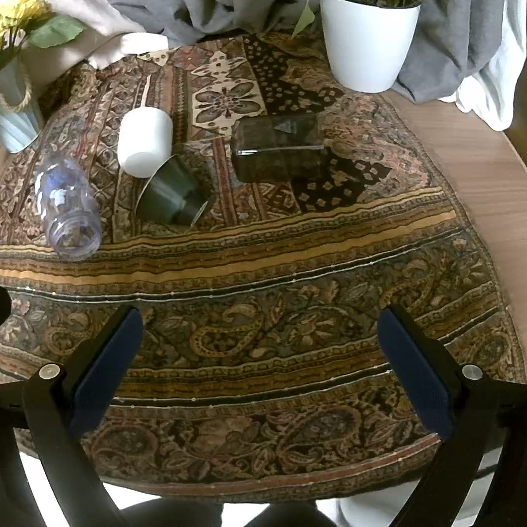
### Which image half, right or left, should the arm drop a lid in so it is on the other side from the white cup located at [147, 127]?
right

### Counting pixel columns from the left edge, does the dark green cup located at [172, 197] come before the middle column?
yes

